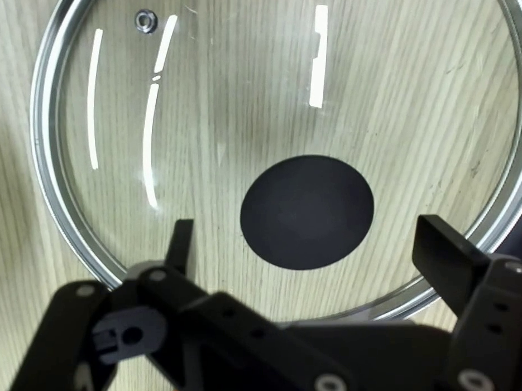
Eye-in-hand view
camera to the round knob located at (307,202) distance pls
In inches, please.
Around 6.8 inches.

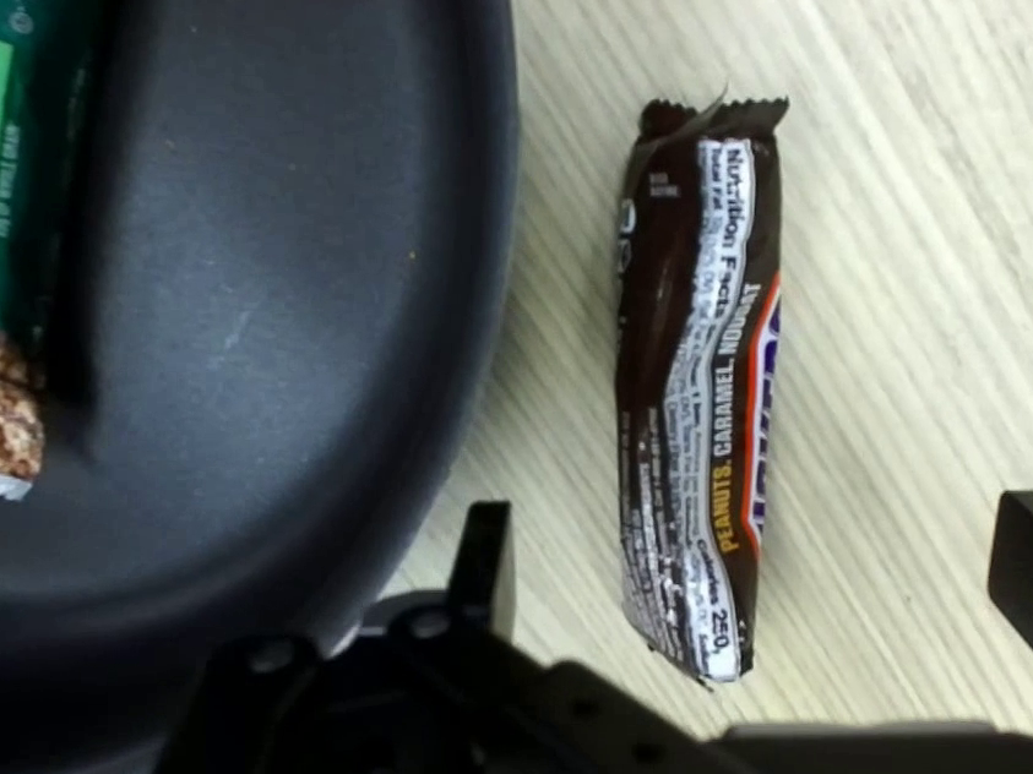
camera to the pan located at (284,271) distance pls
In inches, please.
Around 8.1 inches.

